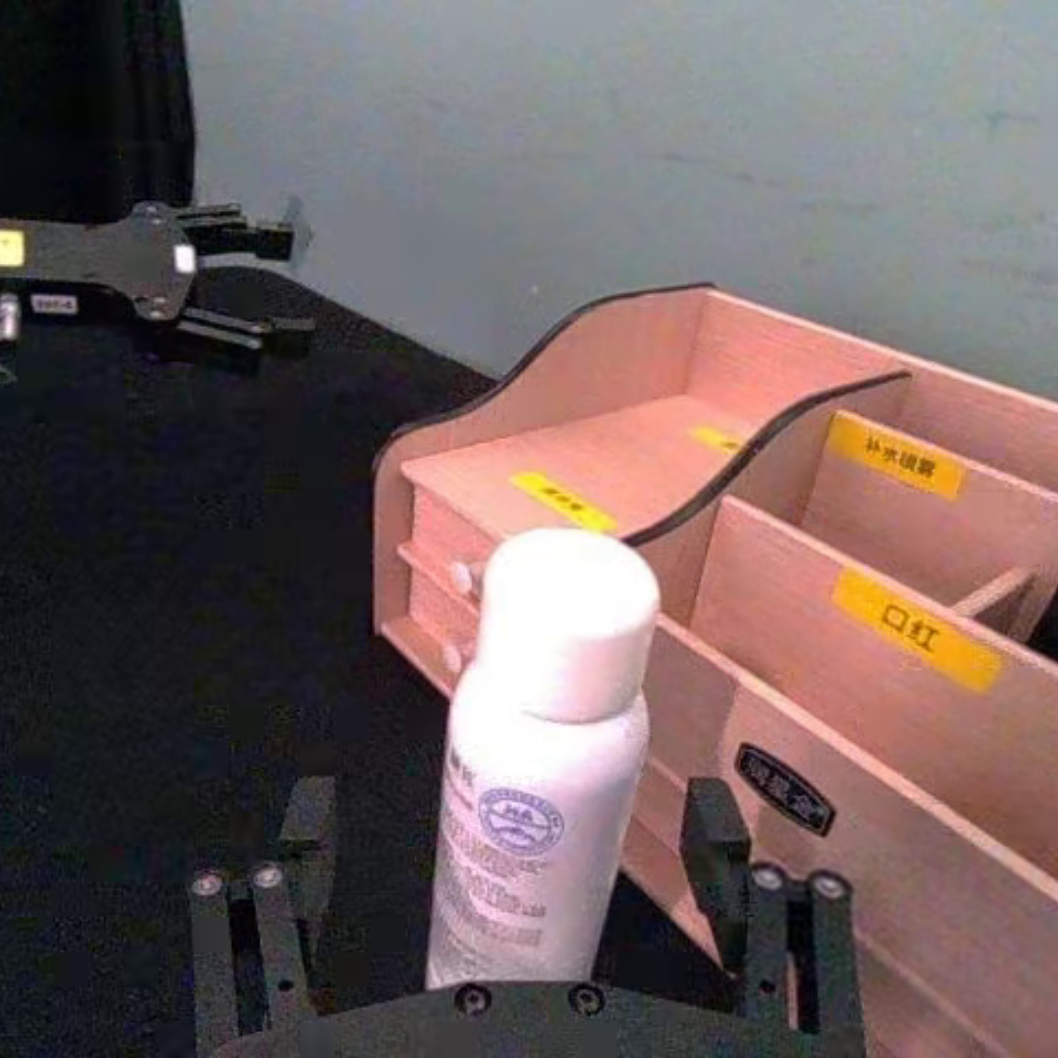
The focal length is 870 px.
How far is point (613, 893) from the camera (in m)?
0.28
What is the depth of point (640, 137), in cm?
51.5
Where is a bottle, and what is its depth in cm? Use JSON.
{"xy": [543, 750], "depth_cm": 17.2}
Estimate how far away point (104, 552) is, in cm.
42.8
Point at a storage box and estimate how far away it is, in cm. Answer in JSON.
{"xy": [829, 596], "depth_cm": 26.9}
